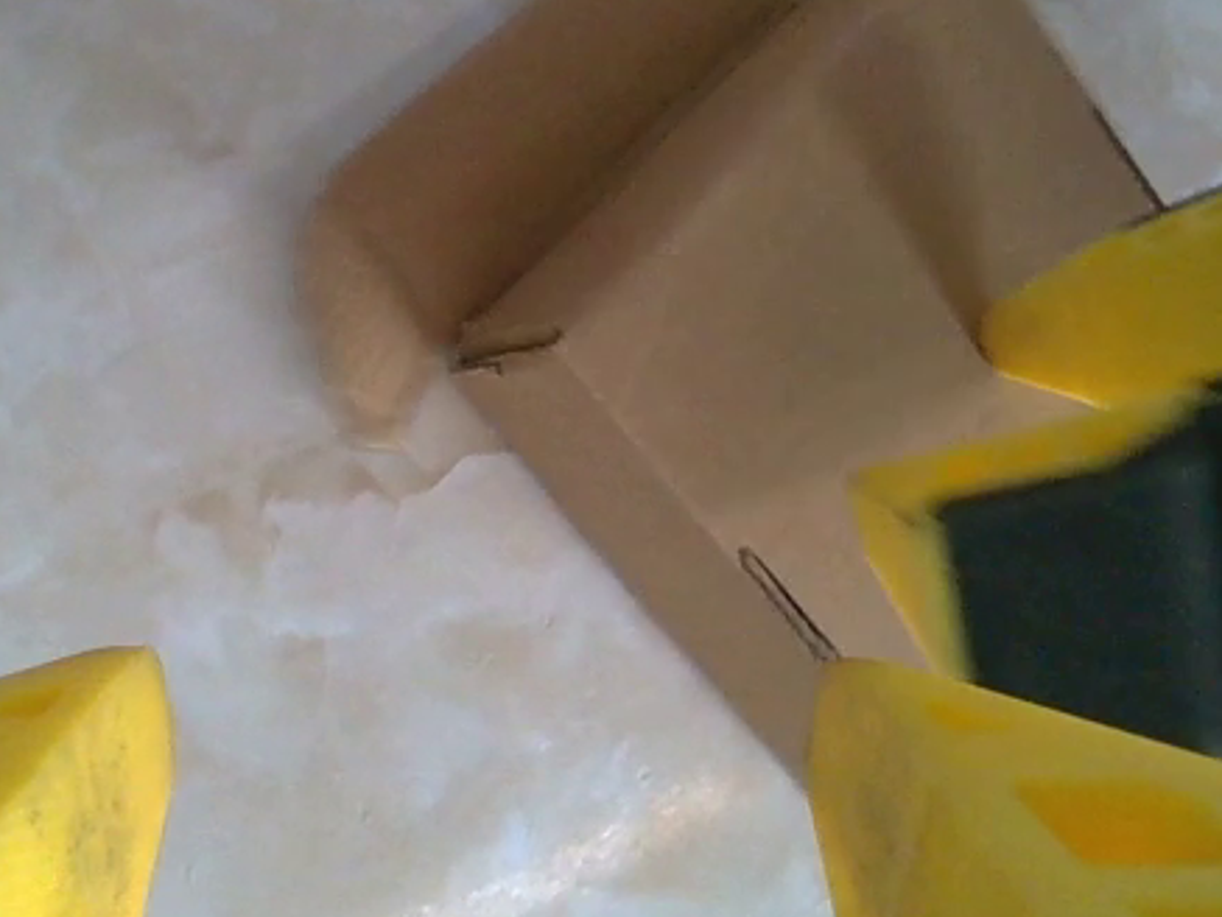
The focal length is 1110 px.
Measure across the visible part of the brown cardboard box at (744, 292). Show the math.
Real size: about 15.6 cm
Opposite edges: (551, 490), (1024, 6)
Apparent size = sqrt((1024 - 551)^2 + (490 - 6)^2) = 677 px
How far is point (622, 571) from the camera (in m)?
0.26
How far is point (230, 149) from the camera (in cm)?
24.0
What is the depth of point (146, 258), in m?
0.23
